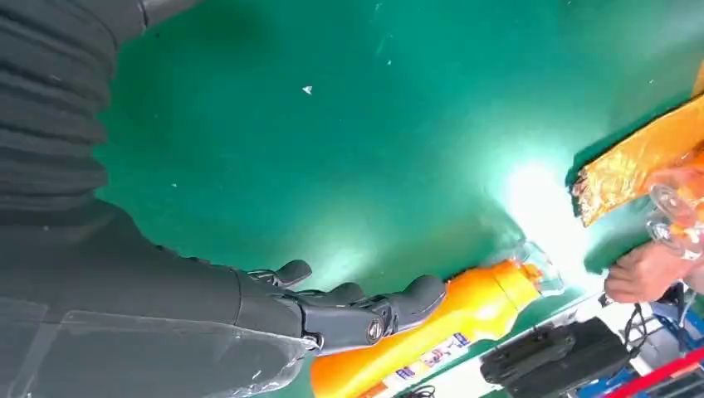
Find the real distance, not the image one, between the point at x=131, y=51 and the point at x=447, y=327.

13.8 inches

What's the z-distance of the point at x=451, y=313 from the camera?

14.5 inches

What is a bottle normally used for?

Holding liquids

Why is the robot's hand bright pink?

The robot's hand isn't pink; it is black and dark grey.

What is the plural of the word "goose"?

Geese

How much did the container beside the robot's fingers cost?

Can't tell from the photo

